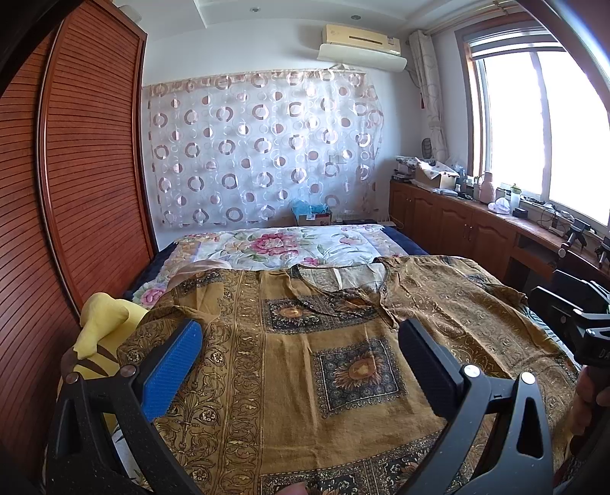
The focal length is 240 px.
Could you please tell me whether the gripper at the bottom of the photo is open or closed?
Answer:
It is open.
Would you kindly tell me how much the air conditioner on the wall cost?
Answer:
I'm sorry, but I can't tell its price from the photo.
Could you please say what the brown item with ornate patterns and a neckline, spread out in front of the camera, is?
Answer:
A patterned shirt or tunic.
Now find how far the floral bedspread near 286,248 is from point 359,198. Use feet. Roughly is fine.
Answer:
4
